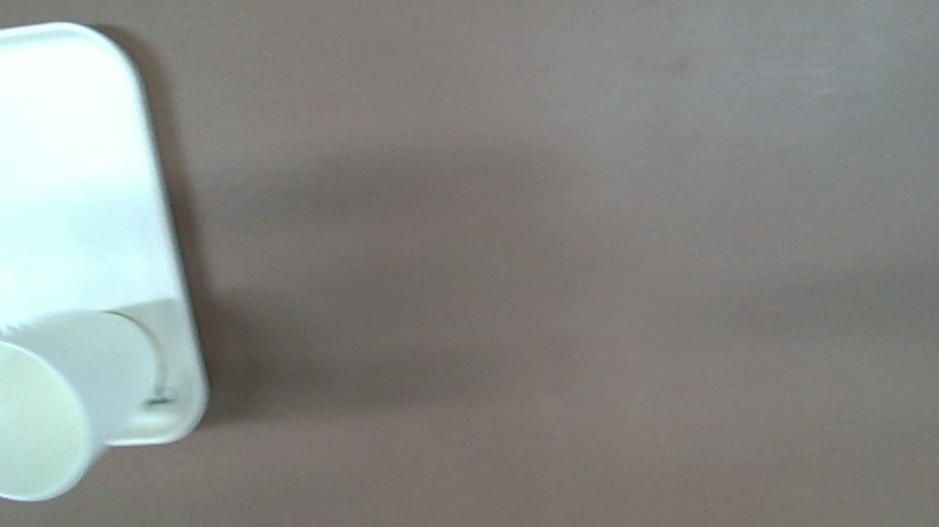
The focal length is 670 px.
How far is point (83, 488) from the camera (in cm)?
39.6
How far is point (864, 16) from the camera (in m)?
0.30
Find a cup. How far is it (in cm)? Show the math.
Location: (24, 407)
Edge pixels: (21, 328), (73, 485)
Apparent size = sqrt((73 - 21)**2 + (485 - 328)**2) = 165 px
Physical size ~ 7.5 cm
Depth = focal length * physical size / apparent size = 670 * 7.5 / 165 = 30.5 cm
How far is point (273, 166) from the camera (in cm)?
33.6
